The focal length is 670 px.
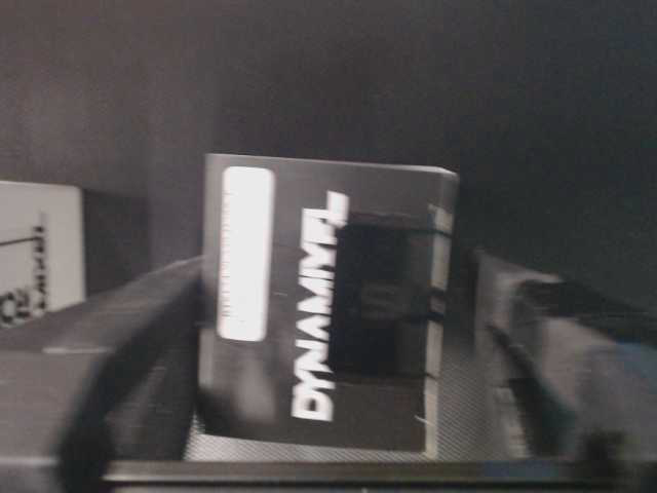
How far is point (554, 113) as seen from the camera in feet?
0.621

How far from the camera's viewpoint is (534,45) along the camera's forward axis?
18.6 centimetres

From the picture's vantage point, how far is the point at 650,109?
0.186 meters

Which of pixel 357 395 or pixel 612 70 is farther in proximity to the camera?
pixel 612 70

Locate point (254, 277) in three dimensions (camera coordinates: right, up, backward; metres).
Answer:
(-0.017, -0.005, -0.158)

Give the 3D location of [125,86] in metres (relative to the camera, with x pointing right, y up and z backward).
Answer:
(-0.058, 0.049, -0.194)

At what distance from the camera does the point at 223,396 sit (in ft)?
0.521

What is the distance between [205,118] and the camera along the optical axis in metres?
0.194

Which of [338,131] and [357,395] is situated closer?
[357,395]

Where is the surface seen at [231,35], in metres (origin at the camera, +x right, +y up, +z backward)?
(-0.027, 0.064, -0.193)

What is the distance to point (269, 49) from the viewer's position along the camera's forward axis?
19.3 centimetres

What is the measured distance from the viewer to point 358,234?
0.157 meters

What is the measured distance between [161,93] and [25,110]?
40mm

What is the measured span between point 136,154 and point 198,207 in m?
0.024

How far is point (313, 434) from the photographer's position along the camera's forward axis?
0.519 feet

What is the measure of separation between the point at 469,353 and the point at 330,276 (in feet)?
0.195

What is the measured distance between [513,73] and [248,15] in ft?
0.254

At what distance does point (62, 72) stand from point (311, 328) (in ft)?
0.354

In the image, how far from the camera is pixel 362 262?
15.7 centimetres

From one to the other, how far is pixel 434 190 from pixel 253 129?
0.213 feet
